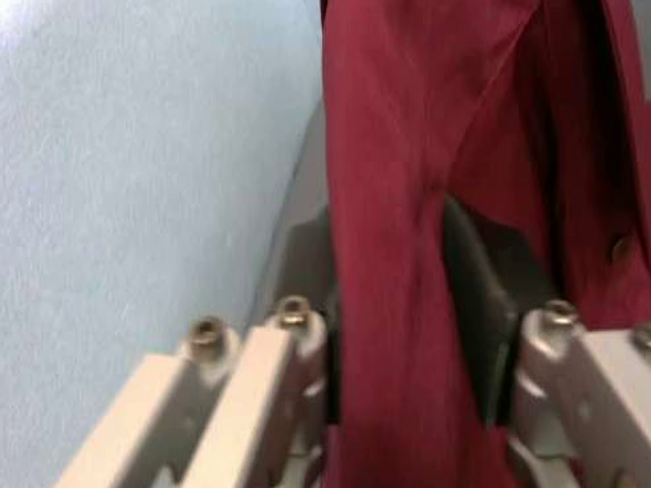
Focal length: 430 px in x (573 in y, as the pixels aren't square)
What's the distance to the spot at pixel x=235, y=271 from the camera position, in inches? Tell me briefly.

Somewhere near 22.5in.

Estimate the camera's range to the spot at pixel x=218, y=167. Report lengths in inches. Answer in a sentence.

It's about 21.7in away.

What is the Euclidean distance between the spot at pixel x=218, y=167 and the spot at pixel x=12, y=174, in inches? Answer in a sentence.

That's roughly 9.0in.

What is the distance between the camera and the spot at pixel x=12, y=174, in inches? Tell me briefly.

14.0in, roughly.

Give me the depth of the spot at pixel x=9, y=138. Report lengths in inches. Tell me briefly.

Close to 13.9in.

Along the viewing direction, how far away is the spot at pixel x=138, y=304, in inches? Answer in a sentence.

The spot at pixel x=138, y=304 sits about 17.6in away.

